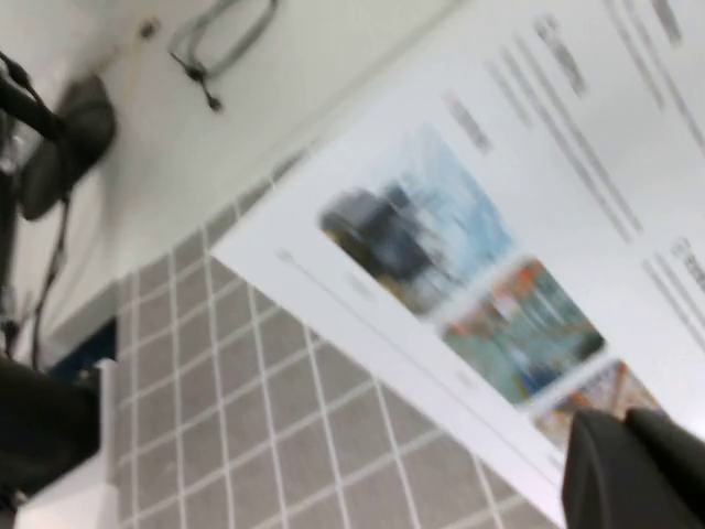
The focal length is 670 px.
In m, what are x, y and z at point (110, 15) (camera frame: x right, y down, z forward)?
(-0.354, -0.389, 0.995)

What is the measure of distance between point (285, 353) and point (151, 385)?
0.14 m

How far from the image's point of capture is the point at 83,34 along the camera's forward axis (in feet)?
3.38

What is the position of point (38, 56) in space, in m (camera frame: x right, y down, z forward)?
(-0.480, -0.342, 1.036)

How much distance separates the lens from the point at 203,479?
0.44 meters

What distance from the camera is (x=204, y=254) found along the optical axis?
1.856 feet

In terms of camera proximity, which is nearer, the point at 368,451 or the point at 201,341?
the point at 368,451

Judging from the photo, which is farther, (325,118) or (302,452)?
(325,118)

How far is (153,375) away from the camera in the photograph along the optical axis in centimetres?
53.0

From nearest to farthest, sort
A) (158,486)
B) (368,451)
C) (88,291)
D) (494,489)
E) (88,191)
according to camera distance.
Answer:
(494,489) < (368,451) < (158,486) < (88,291) < (88,191)

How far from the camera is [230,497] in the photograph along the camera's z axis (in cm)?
42.1

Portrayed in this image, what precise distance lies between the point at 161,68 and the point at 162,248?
0.29 m

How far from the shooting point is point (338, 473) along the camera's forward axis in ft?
1.24

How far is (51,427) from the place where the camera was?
1.631 ft

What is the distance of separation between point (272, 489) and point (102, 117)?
0.59 m

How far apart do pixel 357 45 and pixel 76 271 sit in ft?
1.21

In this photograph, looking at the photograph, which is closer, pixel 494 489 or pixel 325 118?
pixel 494 489

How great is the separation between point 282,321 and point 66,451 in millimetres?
201

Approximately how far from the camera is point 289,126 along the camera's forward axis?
0.58 metres

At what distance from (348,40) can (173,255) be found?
0.24 meters

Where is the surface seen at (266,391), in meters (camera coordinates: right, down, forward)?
(-0.056, 0.075, 0.444)

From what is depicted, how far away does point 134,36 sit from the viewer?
89.7cm

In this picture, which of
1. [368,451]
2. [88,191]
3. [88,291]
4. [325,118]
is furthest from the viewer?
[88,191]
